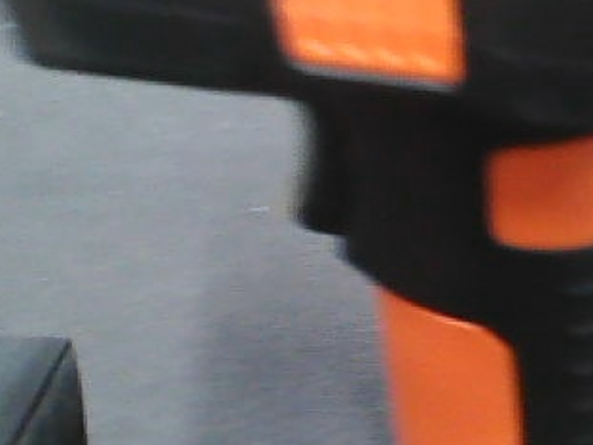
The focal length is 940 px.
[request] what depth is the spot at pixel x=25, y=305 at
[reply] 322 millimeters.
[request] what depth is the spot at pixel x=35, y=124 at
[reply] 429 millimeters.
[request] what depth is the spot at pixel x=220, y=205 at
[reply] 350 millimeters.
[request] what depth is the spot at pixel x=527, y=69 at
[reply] 103 millimeters.
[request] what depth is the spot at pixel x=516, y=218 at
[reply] 123 millimeters.
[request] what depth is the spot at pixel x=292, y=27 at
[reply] 100 millimeters.
